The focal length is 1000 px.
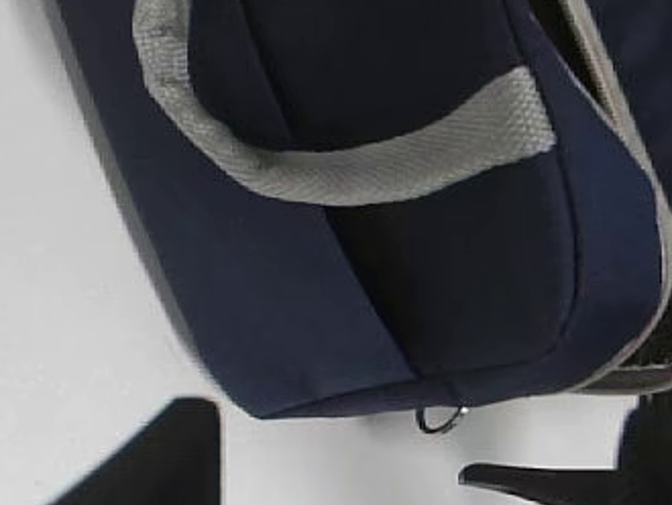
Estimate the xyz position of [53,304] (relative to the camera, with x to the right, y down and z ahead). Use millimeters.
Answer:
(-97, 18, 356)

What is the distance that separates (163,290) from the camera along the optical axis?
0.373 meters

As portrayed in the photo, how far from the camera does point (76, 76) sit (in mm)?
367

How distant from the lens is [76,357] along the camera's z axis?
0.358 metres

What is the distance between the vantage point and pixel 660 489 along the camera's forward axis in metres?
0.101

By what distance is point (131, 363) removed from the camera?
36.6 centimetres

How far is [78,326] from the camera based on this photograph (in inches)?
14.12

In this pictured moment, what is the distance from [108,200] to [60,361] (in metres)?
0.059

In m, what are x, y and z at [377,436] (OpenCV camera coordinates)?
(0.017, 0.076, 0.414)

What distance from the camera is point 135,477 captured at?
0.097 metres

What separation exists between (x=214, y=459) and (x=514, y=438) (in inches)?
13.79

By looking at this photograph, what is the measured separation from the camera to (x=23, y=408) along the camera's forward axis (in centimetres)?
34.8

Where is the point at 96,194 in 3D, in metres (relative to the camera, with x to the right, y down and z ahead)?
(-0.085, -0.021, 0.366)

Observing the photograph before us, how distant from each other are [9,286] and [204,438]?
0.261 metres

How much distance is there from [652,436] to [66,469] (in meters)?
0.282

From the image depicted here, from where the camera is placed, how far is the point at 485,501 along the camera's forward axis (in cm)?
43.5
